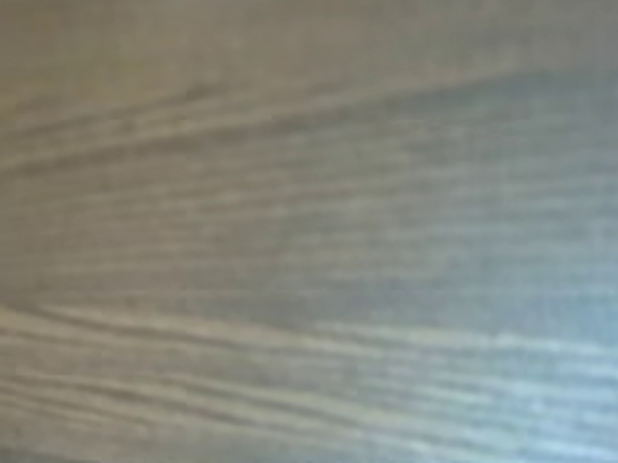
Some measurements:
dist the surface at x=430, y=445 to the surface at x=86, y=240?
roughly 19.6 cm

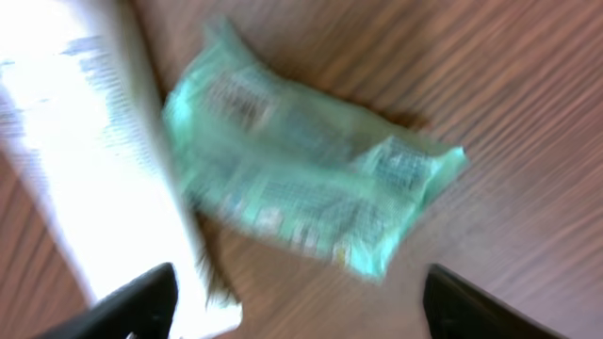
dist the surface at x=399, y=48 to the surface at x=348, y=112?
roughly 3.6 cm

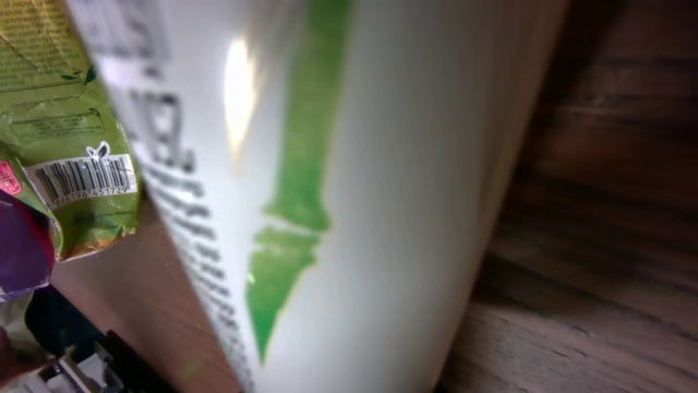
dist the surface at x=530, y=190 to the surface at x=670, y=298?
roughly 3.0 cm

